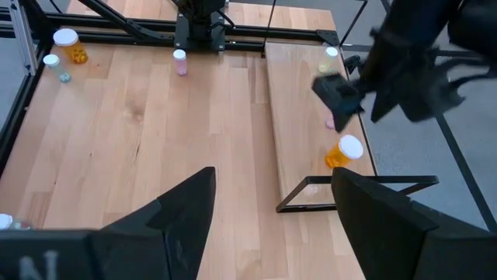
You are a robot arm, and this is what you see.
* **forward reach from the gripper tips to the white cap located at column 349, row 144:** 316 millimeters
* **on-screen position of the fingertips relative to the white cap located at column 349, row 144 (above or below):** below
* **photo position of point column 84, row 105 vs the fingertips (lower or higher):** higher
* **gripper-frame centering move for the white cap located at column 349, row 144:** 170 millimeters right, 112 millimeters down
